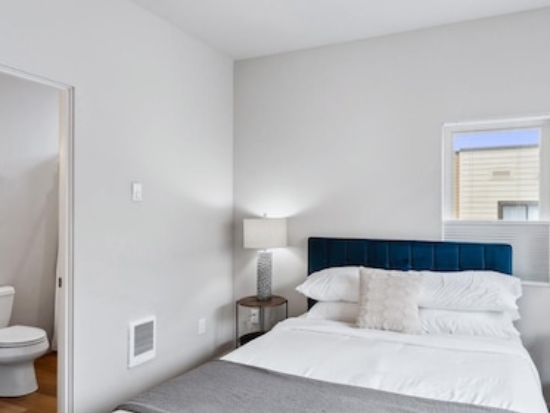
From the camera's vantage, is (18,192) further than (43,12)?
Yes

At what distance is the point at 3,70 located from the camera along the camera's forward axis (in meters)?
2.24

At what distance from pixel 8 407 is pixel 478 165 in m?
3.70

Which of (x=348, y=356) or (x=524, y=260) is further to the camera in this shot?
(x=524, y=260)

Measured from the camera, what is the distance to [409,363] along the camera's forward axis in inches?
74.8

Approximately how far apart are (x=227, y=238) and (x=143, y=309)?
1.07 metres

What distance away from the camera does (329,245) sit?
3.23m

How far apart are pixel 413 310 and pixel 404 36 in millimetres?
2057

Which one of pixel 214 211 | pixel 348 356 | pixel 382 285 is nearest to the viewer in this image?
pixel 348 356

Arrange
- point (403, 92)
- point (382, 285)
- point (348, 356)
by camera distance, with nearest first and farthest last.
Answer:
point (348, 356) < point (382, 285) < point (403, 92)

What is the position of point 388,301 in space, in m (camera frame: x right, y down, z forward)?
(0.71, 0.59, 2.41)

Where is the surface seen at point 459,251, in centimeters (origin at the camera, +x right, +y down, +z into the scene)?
(132, 32, 273)

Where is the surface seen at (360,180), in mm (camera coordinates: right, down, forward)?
(704, -206, 3196)

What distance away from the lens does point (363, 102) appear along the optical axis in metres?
3.18

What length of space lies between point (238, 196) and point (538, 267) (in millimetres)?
2522

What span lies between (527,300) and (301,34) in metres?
2.57

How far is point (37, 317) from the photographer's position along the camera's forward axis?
401 centimetres

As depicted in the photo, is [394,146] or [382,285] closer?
[382,285]

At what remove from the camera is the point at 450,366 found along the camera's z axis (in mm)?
1845

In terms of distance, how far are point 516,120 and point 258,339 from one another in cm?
227

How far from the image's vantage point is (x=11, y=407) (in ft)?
9.77

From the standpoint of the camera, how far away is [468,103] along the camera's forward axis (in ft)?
9.12

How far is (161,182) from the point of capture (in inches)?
121
